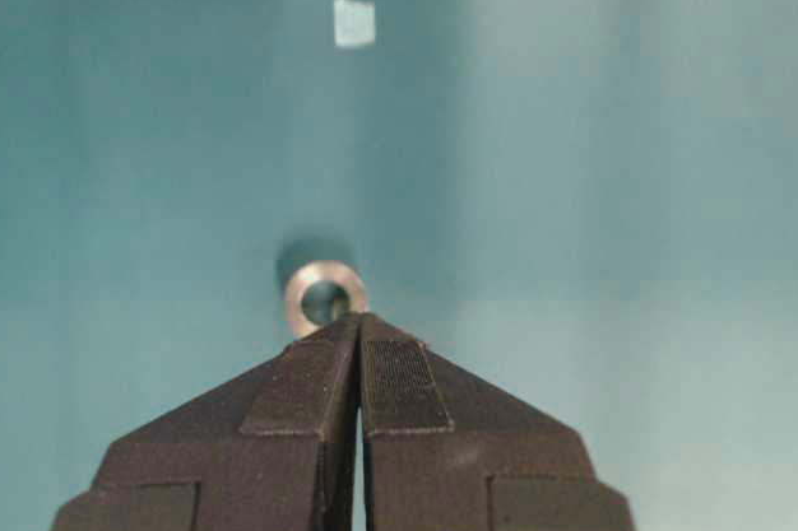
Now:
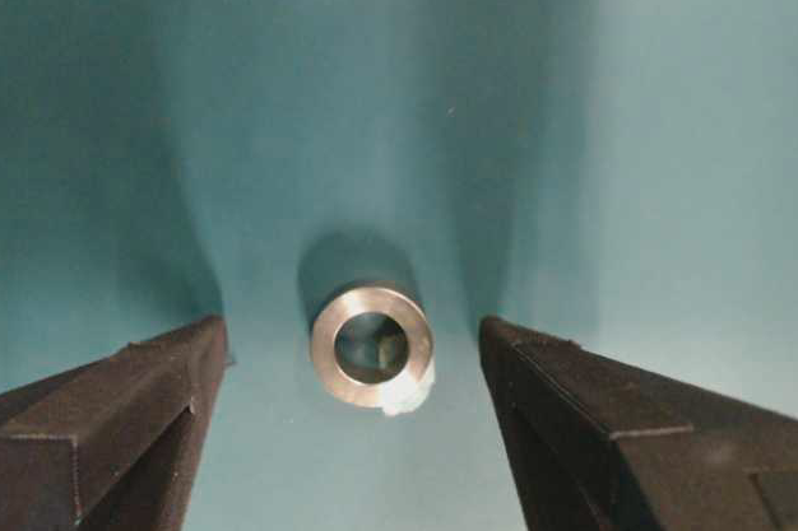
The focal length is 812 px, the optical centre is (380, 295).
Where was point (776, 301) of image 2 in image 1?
[604, 268]
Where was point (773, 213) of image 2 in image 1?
[595, 207]
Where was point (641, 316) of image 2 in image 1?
[512, 281]
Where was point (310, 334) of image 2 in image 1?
[283, 296]
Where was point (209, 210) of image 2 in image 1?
[214, 213]
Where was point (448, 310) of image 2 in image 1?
[378, 279]
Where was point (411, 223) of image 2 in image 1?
[350, 219]
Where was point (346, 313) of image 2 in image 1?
[307, 281]
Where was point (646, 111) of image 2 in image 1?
[504, 141]
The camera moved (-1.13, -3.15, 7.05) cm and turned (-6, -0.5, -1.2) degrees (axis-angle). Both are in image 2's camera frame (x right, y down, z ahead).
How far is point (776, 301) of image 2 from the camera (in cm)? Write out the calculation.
In image 1: (604, 268)
Lens distortion: small
Corrected for the turn = (604, 268) rotated by (6, 0.5, 1.2) degrees = (615, 187)
Parallax in x = 615 - 776 = -161 px
Pixels from centre = 615 - 380 = 235 px
Depth = (focal length × move right - pixels from centre × move ahead) / parallax = (812 × (-1.13) - 235 × 7.05) / (-161) = (-917.56 - 1656.75) / (-161) = -2574.31 / (-161) = 16.0 cm
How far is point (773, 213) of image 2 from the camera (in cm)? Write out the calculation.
In image 1: (595, 207)
Lens distortion: small
Corrected for the turn = (595, 207) rotated by (6, 0.5, 1.2) degrees = (609, 124)
Parallax in x = 609 - 773 = -164 px
Pixels from centre = 609 - 380 = 229 px
Depth = (focal length × move right - pixels from centre × move ahead) / parallax = (812 × (-1.13) - 229 × 7.05) / (-164) = (-917.56 - 1614.45) / (-164) = -2532.01 / (-164) = 15.4 cm
